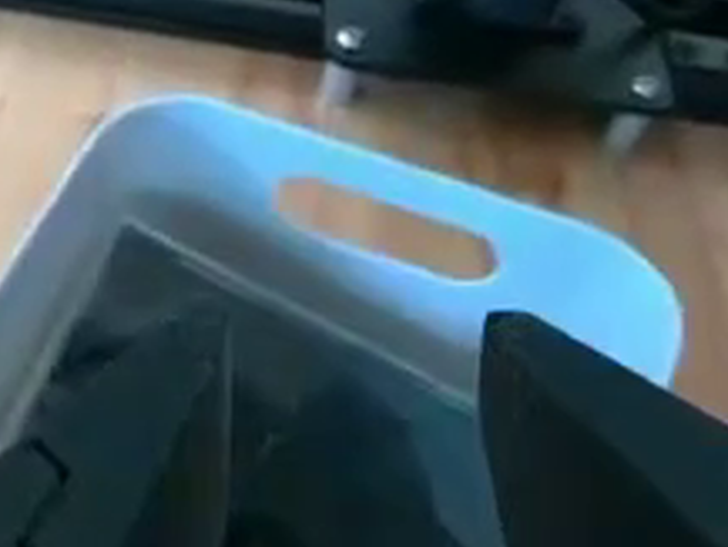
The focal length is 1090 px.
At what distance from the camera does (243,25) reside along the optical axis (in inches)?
16.42

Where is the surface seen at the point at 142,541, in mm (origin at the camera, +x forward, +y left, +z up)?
(66, 13, -16)

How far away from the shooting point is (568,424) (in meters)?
0.08

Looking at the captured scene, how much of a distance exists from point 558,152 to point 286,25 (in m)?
0.12

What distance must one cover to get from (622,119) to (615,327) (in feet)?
0.66

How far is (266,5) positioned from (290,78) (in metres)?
0.04

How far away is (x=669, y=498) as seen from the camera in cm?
7.0

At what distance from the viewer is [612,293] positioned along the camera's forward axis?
28.2 cm

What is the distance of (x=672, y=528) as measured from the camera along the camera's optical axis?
0.07m

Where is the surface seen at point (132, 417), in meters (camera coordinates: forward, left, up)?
(0.080, 0.017, -0.010)

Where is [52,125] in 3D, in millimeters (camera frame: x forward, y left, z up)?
(398, 118, 56)

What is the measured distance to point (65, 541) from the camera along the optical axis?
0.203ft

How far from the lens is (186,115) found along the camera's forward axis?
11.92 inches

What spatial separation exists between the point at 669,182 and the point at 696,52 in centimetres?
5.5

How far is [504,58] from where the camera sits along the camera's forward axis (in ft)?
1.31

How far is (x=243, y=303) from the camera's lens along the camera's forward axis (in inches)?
12.95
